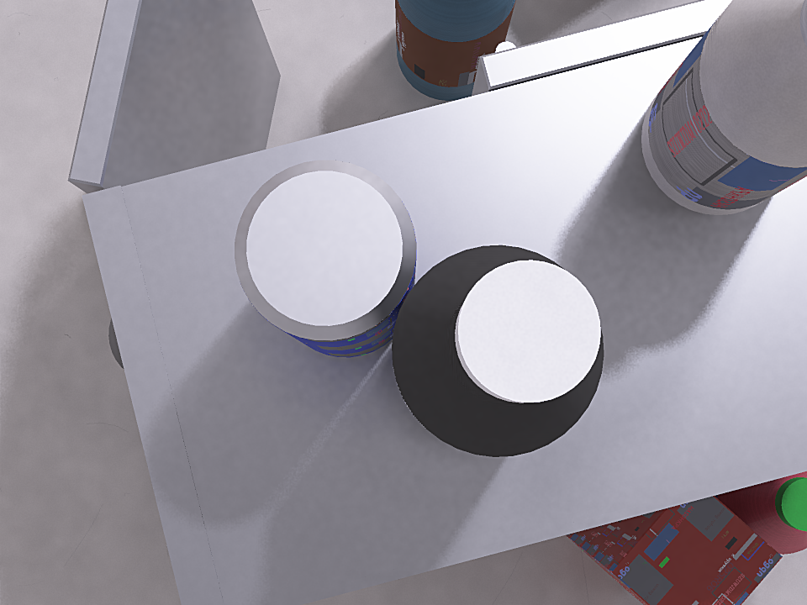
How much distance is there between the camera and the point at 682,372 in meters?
0.50

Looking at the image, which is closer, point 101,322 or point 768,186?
point 768,186

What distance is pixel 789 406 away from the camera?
49.8 centimetres

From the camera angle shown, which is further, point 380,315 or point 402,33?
point 402,33

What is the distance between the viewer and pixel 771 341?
0.50 metres

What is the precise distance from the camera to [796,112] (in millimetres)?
372

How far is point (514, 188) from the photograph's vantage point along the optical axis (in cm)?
50.5

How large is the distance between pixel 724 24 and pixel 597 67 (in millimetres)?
123

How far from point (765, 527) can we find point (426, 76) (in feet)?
1.21

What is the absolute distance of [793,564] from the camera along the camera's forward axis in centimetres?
90.2

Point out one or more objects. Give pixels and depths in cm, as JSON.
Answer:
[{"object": "can", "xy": [328, 256], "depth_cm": 36.8}, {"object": "box", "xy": [682, 555], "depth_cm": 68.6}]

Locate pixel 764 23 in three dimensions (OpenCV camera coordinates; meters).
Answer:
(0.104, -0.081, 0.370)

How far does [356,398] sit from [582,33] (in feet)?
0.56

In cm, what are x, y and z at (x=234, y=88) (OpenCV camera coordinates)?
(-9.9, -12.6, 75.2)

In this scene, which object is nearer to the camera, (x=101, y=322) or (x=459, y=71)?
(x=459, y=71)

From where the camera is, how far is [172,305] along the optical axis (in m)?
0.50

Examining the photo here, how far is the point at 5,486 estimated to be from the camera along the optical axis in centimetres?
90.7

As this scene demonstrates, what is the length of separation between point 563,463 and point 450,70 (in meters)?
0.41
